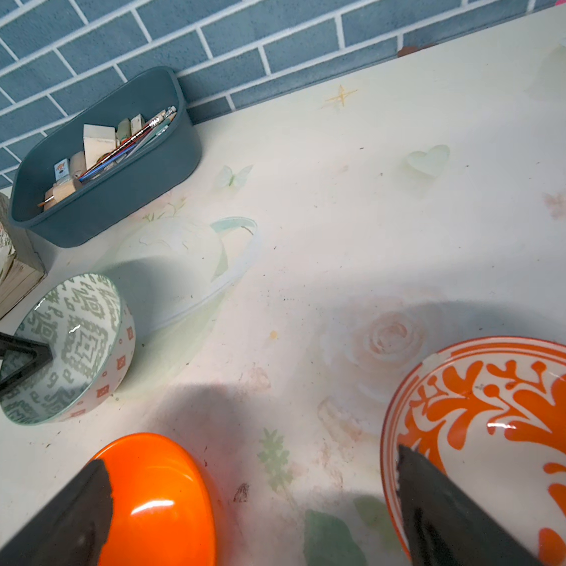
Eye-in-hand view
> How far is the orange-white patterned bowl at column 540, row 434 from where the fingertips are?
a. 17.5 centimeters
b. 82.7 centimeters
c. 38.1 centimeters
a
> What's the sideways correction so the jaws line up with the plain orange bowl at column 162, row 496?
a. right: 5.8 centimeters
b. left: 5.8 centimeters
b
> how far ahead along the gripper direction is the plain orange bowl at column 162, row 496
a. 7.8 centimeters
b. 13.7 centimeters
a
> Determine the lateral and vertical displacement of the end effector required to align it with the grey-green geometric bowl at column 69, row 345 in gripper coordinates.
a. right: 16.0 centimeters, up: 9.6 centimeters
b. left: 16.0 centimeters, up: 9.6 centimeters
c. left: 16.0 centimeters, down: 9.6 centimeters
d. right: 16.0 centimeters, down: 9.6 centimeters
c
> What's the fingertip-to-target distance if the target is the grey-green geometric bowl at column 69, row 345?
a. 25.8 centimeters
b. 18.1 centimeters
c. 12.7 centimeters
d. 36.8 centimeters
a
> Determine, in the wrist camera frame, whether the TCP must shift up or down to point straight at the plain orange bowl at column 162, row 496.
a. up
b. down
b
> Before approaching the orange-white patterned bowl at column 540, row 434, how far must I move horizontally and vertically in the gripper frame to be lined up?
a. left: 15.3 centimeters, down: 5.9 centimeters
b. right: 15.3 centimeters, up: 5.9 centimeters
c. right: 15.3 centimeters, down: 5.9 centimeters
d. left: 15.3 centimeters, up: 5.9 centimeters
c
